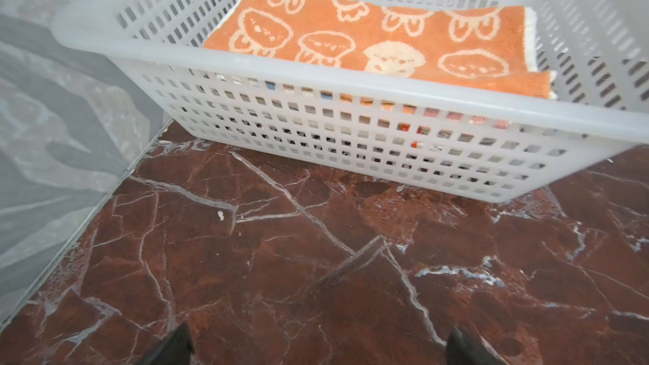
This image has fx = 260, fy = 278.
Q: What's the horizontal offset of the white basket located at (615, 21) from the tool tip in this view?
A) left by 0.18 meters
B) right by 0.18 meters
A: B)
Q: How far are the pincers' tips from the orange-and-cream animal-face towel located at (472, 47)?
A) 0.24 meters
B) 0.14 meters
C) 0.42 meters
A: A)
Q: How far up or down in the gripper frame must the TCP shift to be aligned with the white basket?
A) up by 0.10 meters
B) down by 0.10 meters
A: A)
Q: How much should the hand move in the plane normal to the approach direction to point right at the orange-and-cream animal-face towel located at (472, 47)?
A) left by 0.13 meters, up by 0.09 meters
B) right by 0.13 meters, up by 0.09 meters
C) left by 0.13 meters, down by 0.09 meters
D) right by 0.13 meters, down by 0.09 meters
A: B)
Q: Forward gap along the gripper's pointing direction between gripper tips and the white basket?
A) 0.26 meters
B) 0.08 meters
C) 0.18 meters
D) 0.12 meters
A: D)
